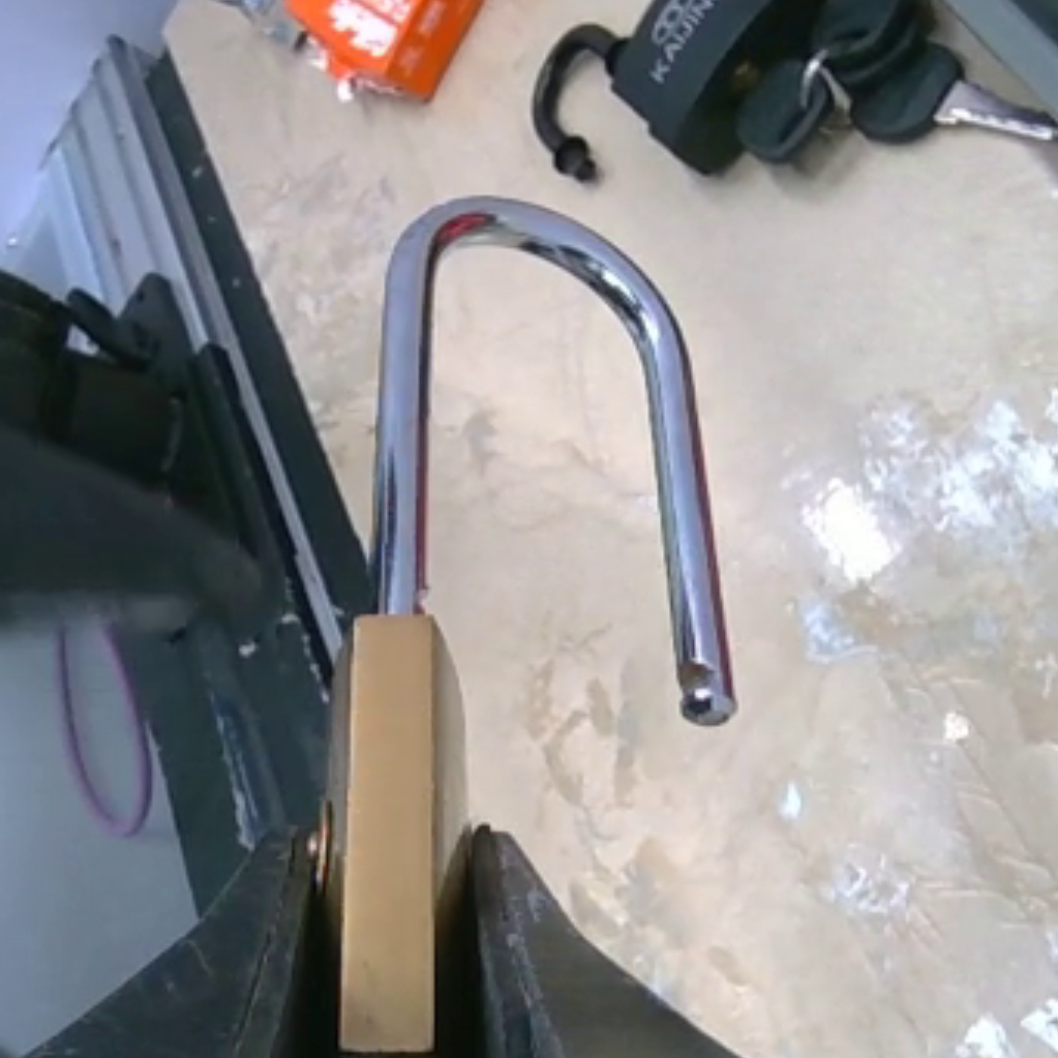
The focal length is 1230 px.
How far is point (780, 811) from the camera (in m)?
0.333
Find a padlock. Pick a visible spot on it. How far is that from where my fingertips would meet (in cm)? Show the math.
Where the fingertips would meet: at (397, 854), depth ≈ 14.9 cm
Padlock: at (733, 13), depth ≈ 34.6 cm
Ahead = object depth - fingertip depth = 34.6 - 14.9 = 19.7 cm
Right of the fingertips ≈ 9.4 cm
Down from the fingertips ≈ -21.6 cm
Total distance = √(ahead² + right² + down²) = √(19.7² + 9.4² + (-21.6)²) = 30.7 cm
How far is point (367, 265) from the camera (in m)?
0.507
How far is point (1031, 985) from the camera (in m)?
0.279
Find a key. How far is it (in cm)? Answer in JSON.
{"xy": [789, 107], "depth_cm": 34.0}
